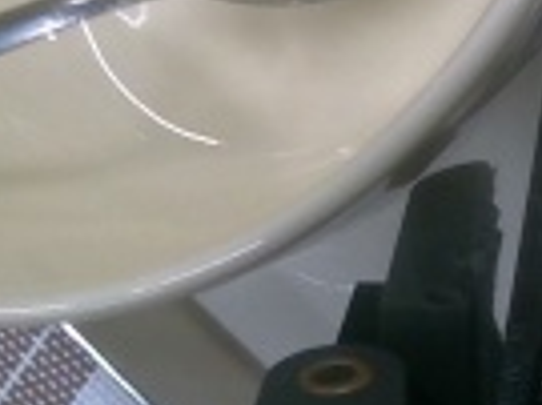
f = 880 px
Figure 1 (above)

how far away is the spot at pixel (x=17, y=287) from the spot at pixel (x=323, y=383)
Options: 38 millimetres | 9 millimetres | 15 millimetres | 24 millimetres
38 millimetres
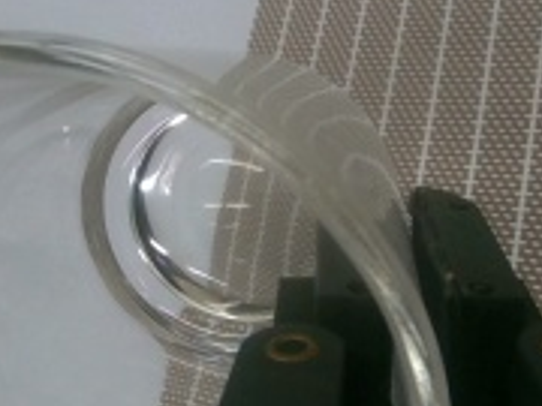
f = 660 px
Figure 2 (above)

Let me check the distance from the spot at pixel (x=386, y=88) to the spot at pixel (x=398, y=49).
12 millimetres
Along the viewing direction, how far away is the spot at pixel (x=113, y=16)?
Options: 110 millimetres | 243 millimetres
243 millimetres
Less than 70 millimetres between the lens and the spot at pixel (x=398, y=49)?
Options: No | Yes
No
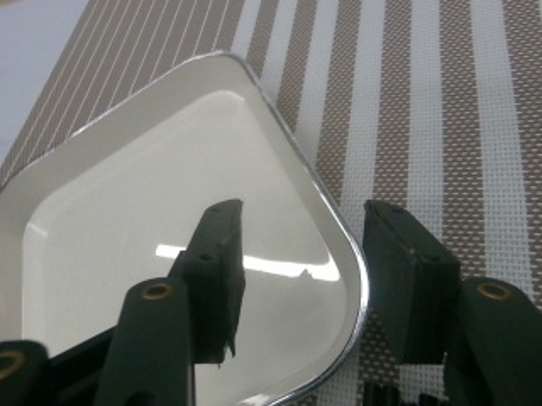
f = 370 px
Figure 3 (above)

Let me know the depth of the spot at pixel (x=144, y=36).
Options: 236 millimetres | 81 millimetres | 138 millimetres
236 millimetres
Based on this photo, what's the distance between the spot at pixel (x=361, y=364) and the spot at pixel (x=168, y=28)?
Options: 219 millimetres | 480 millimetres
219 millimetres
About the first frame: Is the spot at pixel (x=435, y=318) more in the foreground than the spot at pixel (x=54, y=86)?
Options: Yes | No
Yes
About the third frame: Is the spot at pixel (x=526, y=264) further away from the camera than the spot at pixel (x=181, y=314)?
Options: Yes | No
Yes
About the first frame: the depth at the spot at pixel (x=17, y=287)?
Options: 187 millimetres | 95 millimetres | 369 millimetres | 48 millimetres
95 millimetres
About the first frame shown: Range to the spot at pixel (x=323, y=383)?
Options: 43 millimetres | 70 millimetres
70 millimetres
